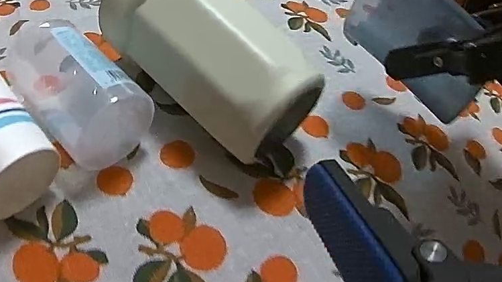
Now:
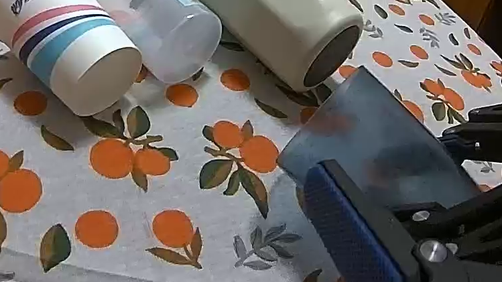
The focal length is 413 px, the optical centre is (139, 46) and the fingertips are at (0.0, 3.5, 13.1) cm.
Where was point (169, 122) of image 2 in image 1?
[99, 218]
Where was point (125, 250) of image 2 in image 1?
out of view
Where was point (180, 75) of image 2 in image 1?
[111, 157]
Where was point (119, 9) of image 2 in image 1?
[47, 74]
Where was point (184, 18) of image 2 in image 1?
[106, 103]
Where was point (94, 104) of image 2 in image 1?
[8, 209]
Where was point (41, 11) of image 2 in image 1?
out of view
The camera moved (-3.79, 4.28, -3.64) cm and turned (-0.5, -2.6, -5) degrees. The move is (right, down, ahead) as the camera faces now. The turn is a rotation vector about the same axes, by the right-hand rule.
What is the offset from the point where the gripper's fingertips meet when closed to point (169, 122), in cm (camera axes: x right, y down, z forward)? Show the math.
Same point in image 1: (99, 218)
Lens distortion: too large to triangulate
Depth by eye ≈ 24.7 cm
Right of the camera = (x - centre x) · depth / focal length = (169 - 139) · 24.7 / 413 = 1.8 cm
Down from the camera = (y - centre y) · depth / focal length = (122 - 46) · 24.7 / 413 = 4.5 cm
From the fingertips = (right, down, depth) - fingertips = (1.8, 4.5, 24.7) - (0.0, 3.5, 13.1) = (1.8, 1.0, 11.6) cm
Between the fingers? no
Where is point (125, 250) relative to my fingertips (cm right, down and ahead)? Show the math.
Same point in image 1: out of view, so can't triangulate
Depth by eye ≈ 17.8 cm
Right of the camera ≈ -0.7 cm
Down from the camera ≈ 9.6 cm
From the fingertips = (right, down, depth) - fingertips = (-0.7, 9.6, 17.8) - (0.0, 3.5, 13.1) = (-0.7, 6.1, 4.7) cm
Between the fingers? no
